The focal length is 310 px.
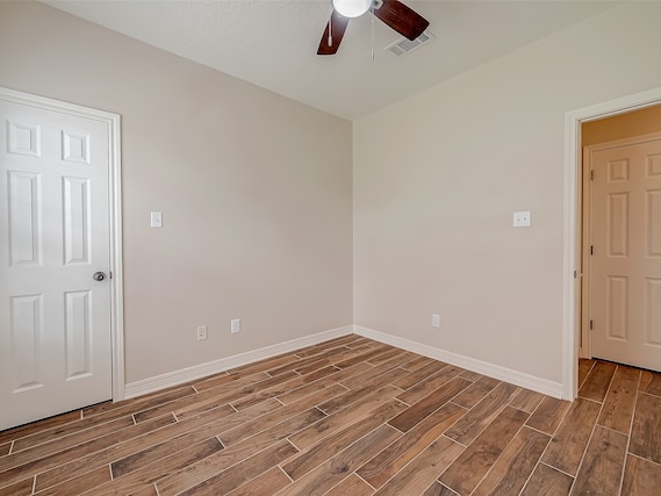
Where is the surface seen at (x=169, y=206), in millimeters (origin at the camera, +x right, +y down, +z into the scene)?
(-1317, -341, 2518)

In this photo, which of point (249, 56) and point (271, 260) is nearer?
point (249, 56)

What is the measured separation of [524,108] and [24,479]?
3.93m

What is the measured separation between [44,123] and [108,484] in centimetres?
218

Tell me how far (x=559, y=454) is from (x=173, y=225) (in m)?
3.00

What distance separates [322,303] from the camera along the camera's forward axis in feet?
11.8

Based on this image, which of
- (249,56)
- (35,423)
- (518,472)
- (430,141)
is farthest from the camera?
(430,141)

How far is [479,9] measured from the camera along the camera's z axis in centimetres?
201

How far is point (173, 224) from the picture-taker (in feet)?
8.34

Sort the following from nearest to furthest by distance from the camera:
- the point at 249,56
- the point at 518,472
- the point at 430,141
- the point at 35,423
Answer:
1. the point at 518,472
2. the point at 35,423
3. the point at 249,56
4. the point at 430,141

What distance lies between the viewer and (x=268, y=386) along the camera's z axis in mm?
2524

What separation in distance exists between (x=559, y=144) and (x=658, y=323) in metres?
1.89

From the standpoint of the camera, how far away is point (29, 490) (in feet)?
4.88

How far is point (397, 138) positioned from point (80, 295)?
3162mm

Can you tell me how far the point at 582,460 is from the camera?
5.40 feet

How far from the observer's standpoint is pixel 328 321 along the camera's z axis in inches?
145

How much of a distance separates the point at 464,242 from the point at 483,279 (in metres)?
0.37

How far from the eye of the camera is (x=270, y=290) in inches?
124

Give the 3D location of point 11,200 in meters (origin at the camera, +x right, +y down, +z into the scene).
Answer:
(-1.98, -0.30, 1.92)

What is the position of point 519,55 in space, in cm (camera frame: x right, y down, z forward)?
(151, -154, 244)

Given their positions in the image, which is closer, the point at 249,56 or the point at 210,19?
the point at 210,19

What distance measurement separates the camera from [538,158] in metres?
2.37

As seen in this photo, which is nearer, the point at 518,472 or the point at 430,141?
the point at 518,472
